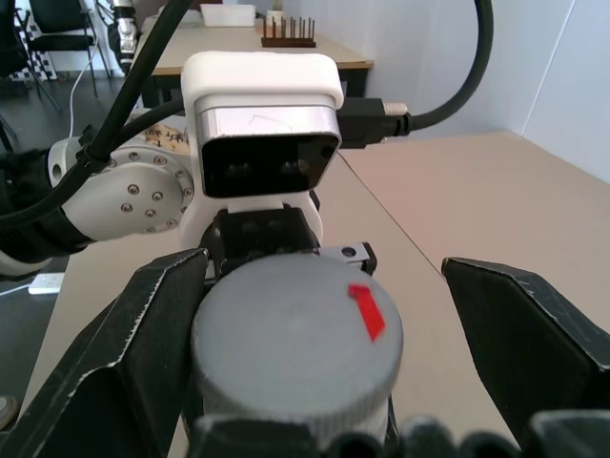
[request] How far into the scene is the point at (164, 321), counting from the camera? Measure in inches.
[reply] Roughly 2.7 in
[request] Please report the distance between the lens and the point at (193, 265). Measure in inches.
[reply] Roughly 3.4 in
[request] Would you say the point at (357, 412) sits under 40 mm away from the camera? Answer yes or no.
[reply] No
